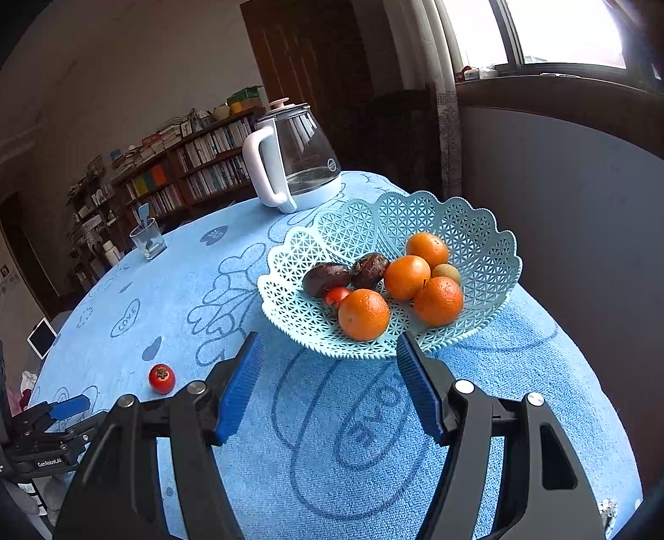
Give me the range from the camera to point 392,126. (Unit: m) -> It's about 1.275 m away.
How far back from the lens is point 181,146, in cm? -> It's roughly 164.9 cm from the lens.
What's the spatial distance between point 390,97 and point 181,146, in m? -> Somewhere around 1.606 m.
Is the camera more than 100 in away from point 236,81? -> no
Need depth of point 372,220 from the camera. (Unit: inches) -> About 11.5 in.
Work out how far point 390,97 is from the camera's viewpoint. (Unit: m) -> About 1.120 m from the camera.
